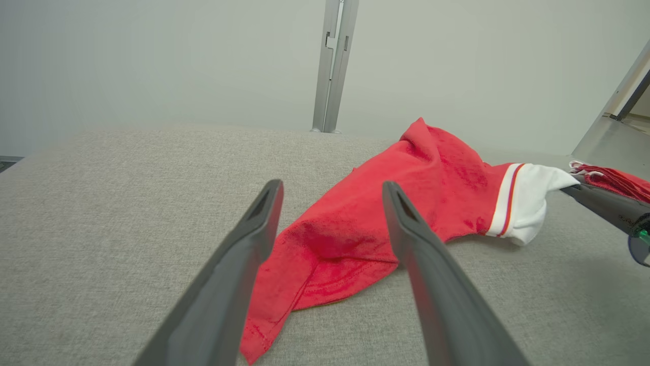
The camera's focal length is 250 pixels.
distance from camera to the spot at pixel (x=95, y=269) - 17.8 cm
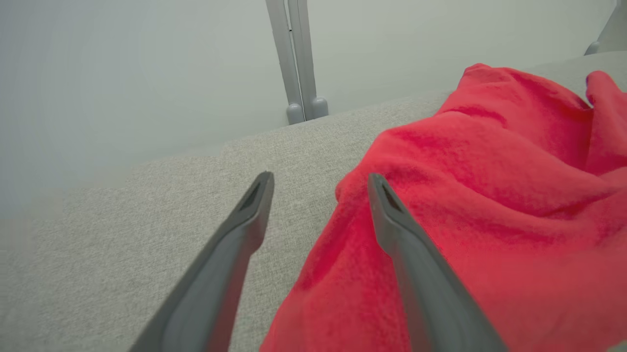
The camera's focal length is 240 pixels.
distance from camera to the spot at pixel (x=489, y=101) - 21.7 cm
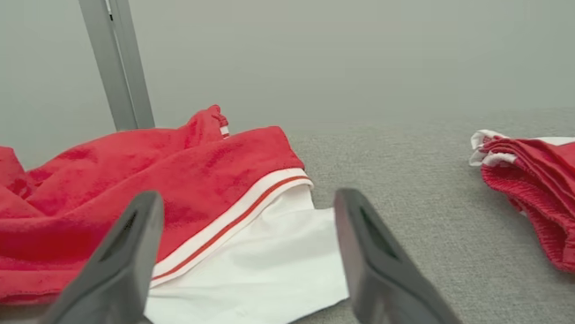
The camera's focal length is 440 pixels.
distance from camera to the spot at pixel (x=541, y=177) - 26.7 cm
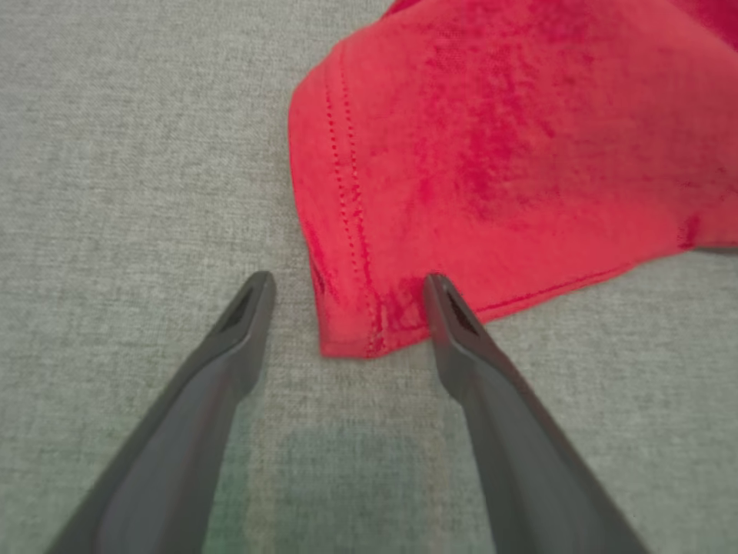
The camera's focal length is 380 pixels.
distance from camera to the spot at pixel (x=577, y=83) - 10.4 cm
